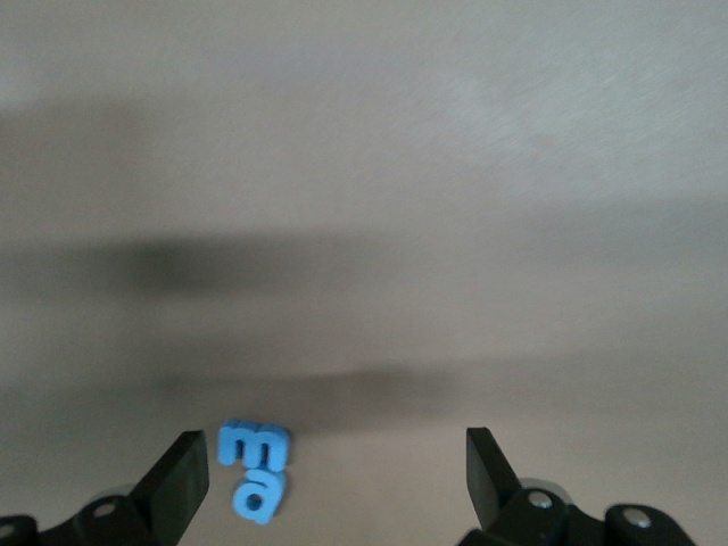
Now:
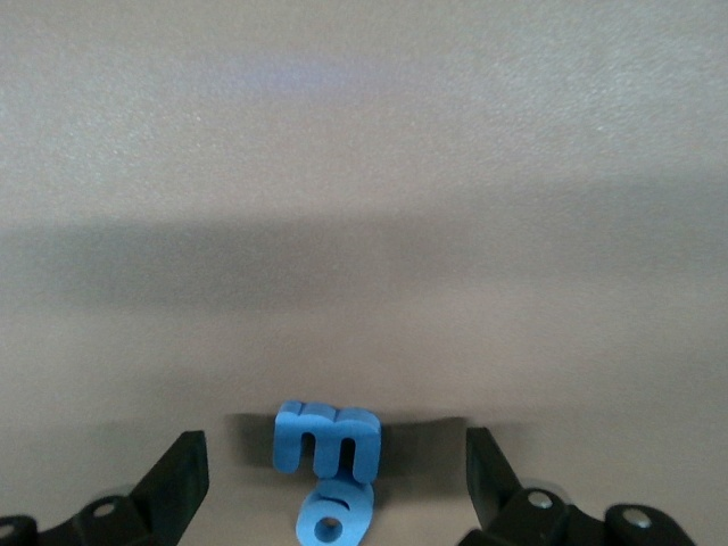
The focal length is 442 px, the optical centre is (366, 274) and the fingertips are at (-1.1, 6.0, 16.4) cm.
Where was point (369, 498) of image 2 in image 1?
[280, 481]
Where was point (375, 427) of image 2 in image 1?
[283, 437]
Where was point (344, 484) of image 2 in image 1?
[263, 472]
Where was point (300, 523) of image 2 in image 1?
[236, 499]
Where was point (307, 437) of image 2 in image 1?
[239, 442]
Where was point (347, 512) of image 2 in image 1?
[266, 490]
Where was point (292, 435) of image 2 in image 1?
[230, 441]
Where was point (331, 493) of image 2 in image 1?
[255, 478]
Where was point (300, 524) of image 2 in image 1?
[236, 499]
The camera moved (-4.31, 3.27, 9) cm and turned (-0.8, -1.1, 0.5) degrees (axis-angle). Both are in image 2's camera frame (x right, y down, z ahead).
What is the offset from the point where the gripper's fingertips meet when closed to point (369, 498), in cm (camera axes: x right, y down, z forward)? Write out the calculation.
In image 1: (280, 481)
Lens distortion: small
Without the rotation = (280, 481) rotated by (0.8, 1.1, -0.5) degrees = (291, 474)
Shift in x = 291 − 369 = -78 px
Pixels from centre = 291 − 366 = -75 px
Depth = (focal length × move right − pixels from centre × move ahead) ÷ shift = (442 × (-4.31) − (-75) × 9) ÷ (-78) = (-1905.02 − (-675)) ÷ (-78) = -1230.02 ÷ (-78) = 15.8 cm
Right of the camera = (x − centre x) × depth ÷ focal length = (369 − 366) × 15.8 ÷ 442 = 0.1 cm
Down from the camera = (y − centre y) × depth ÷ focal length = (498 − 274) × 15.8 ÷ 442 = 8.0 cm
Offset = (right, down, depth) − fingertips = (0.1, 8.0, 15.8) − (-1.1, 6.0, 16.4) = (1.2, 2.0, -0.6) cm
Between the fingers? no
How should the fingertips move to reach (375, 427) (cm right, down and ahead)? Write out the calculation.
In image 1: (283, 437)
Lens distortion: small
Without the rotation = (283, 437) rotated by (0.8, 1.1, -0.5) degrees = (294, 430)
Shift in x = 294 − 375 = -81 px
Pixels from centre = 294 − 366 = -72 px
Depth = (focal length × move right − pixels from centre × move ahead) ÷ shift = (442 × (-4.31) − (-72) × 9) ÷ (-81) = (-1905.02 − (-648)) ÷ (-81) = -1257.02 ÷ (-81) = 15.5 cm
Right of the camera = (x − centre x) × depth ÷ focal length = (375 − 366) × 15.5 ÷ 442 = 0.3 cm
Down from the camera = (y − centre y) × depth ÷ focal length = (427 − 274) × 15.5 ÷ 442 = 5.4 cm
Offset = (right, down, depth) − fingertips = (0.3, 5.4, 15.5) − (-1.1, 6.0, 16.4) = (1.4, -0.6, -0.9) cm
Between the fingers? yes
